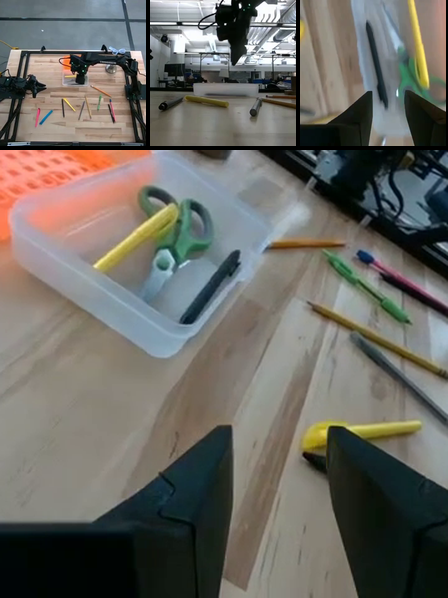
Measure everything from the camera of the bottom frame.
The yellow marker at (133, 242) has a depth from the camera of 31.4 centimetres.
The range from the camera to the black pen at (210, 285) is 33.7 centimetres.
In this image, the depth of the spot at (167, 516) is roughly 6.1 centimetres.
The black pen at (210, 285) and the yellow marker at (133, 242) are 6.8 centimetres apart.
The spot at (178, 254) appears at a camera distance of 34.3 centimetres.
